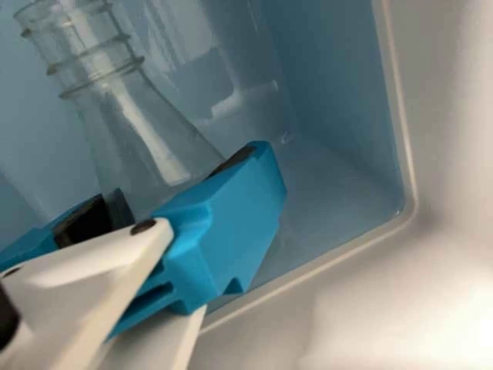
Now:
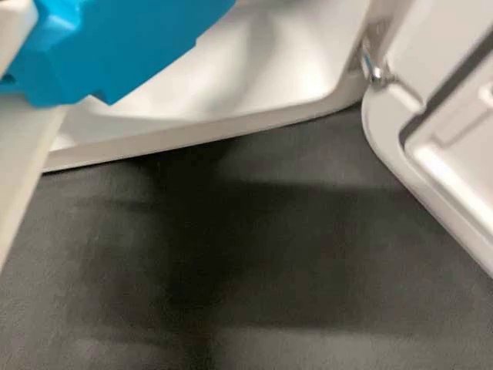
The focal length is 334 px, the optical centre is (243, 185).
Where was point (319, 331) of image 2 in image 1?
out of view
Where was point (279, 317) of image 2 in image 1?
out of view
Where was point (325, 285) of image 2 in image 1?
out of view
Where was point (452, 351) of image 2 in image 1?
out of view
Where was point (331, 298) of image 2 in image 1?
out of view
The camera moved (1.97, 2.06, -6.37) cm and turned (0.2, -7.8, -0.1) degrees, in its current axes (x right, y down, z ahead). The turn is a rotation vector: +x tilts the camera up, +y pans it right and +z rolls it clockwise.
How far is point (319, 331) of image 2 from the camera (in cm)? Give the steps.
Match in image 1: out of view, so can't triangulate
Estimated depth ≈ 18.3 cm
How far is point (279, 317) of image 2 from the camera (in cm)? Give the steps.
Match in image 1: out of view, so can't triangulate
Estimated depth ≈ 18.9 cm
